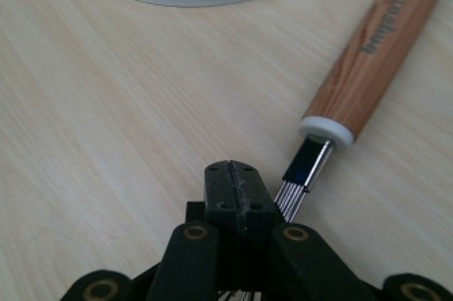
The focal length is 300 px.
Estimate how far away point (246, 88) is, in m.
0.135
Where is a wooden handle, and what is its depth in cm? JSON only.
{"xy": [372, 61], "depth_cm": 11.4}
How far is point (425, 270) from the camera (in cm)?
10.5
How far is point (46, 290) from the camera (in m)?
0.123
